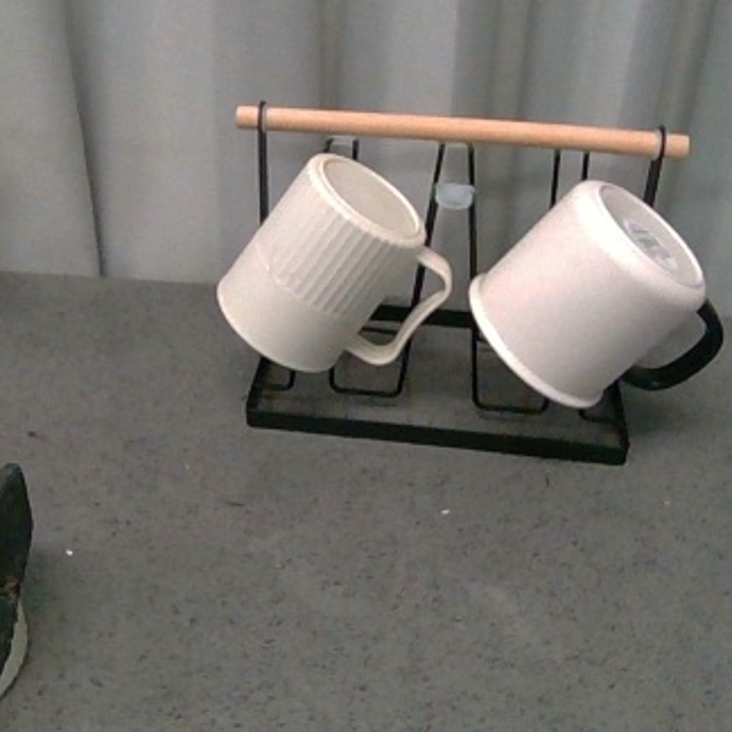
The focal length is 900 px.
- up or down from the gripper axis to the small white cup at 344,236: down
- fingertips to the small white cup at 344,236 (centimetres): 35.7
